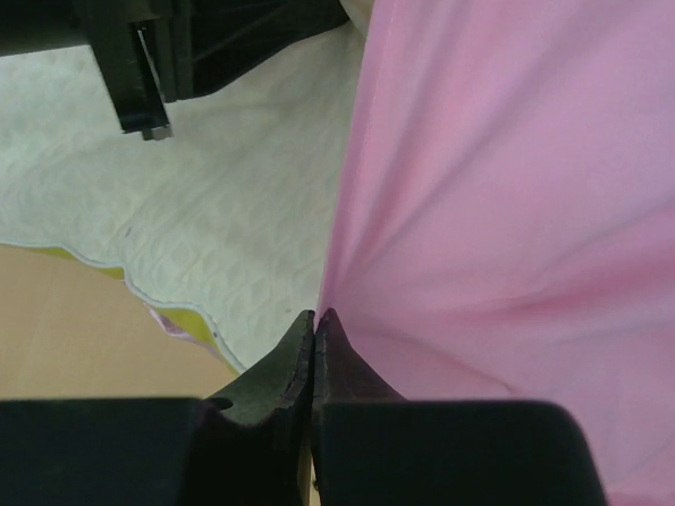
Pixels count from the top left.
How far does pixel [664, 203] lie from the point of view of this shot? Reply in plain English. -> Along the camera's viewing axis, pixel [664, 203] is 173 mm out.
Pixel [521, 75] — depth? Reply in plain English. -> The distance from the camera to pixel [521, 75] comes out to 169 mm.
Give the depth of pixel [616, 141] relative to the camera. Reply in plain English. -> Pixel [616, 141] lies at roughly 172 mm from the camera.
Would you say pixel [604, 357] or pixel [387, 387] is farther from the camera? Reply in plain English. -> In terms of distance to the camera, between pixel [604, 357] and pixel [387, 387] the larger belongs to pixel [604, 357].
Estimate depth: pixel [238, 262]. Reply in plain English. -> Pixel [238, 262] sits 258 mm from the camera.
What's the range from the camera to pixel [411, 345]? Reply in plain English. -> Pixel [411, 345] appears at a camera distance of 198 mm.
